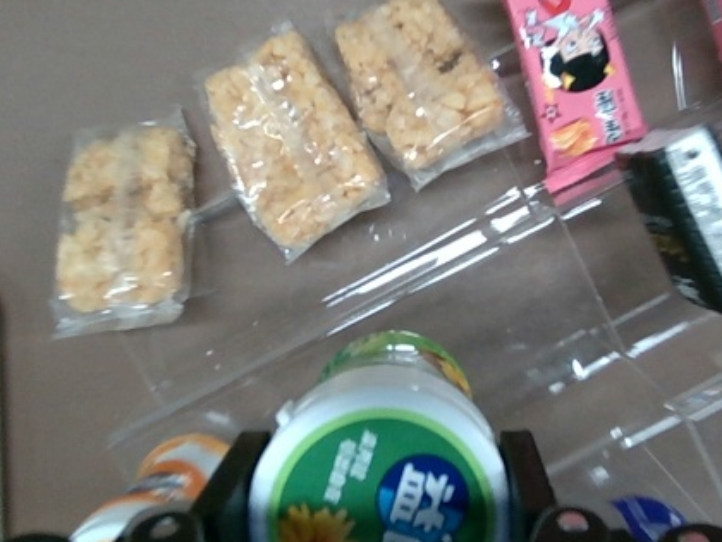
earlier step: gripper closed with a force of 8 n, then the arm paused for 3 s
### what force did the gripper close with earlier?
it closed with a force of 8 n.

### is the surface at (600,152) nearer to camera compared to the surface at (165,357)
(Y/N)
Y.

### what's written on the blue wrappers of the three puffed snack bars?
their wrappers are clear, not blue

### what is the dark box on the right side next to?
it's next to the pink packet with the cartoon character.

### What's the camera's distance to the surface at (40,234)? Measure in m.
0.403 m.

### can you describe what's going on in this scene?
a gripper is holding a white container with a green label above a clear plastic tray or organizer. several packaged snacks are around it, including light brown puffed bars in clear wrappers and a pink packet with a cartoon character. an orange and white item is at the bottom left.

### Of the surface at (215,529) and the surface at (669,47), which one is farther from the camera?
The surface at (669,47).

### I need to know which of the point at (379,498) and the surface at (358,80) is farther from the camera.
The surface at (358,80).

